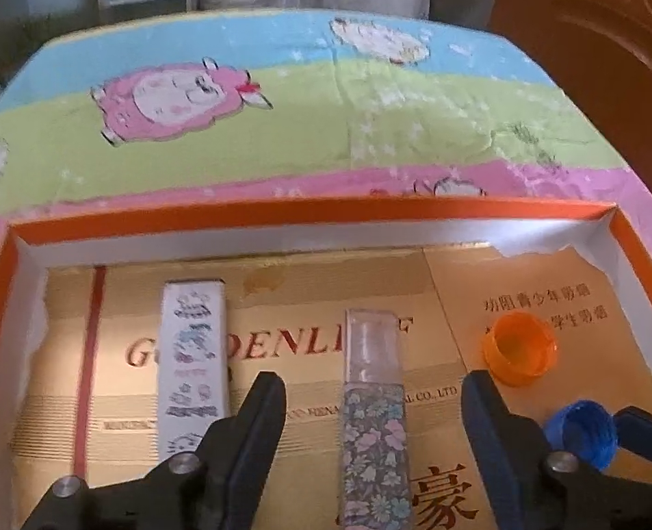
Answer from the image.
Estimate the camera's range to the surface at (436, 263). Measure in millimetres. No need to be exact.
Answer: about 188 millimetres
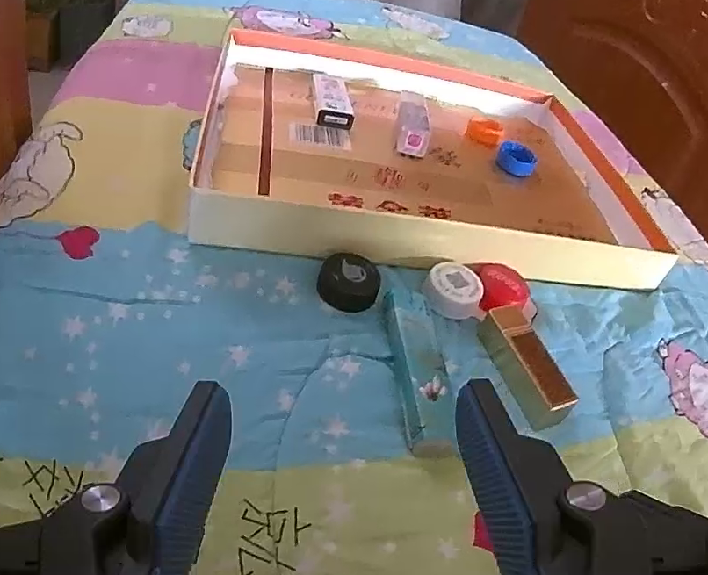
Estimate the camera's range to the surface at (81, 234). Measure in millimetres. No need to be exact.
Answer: about 238 millimetres
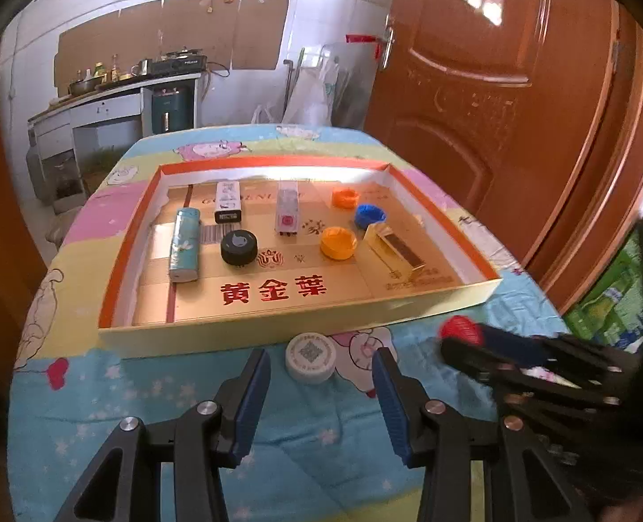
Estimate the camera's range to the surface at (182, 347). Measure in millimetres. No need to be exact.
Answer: about 138 millimetres
